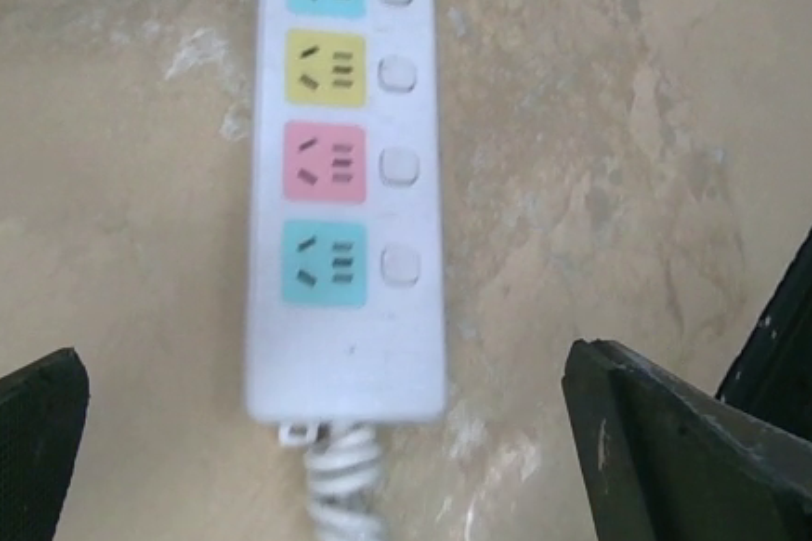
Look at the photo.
In the left-right direction, the socket located at <322, 145> is displaced from the claw by sixteen millimetres left.
In the left-right direction, the yellow outlet is displaced from the claw by seventeen millimetres left.
Measured from the fingertips, the long white power strip located at <344, 344> is one hundred sixty-three millimetres away.
The camera sees the socket located at <322, 145> at a depth of three hundred twenty-nine millimetres.
